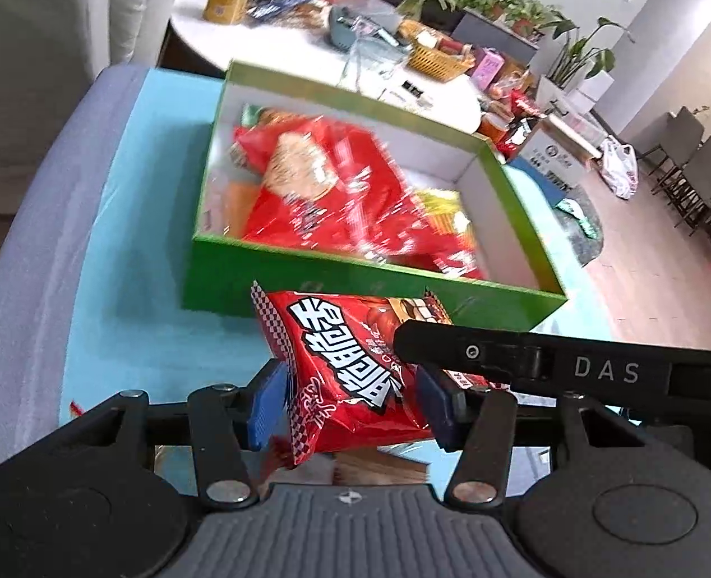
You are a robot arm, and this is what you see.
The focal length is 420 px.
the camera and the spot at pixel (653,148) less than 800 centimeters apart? yes
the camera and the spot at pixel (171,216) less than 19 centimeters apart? no
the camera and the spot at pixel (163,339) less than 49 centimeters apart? yes
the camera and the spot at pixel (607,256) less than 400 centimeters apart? yes
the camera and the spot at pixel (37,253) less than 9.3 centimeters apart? no
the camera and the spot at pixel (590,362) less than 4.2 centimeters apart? no
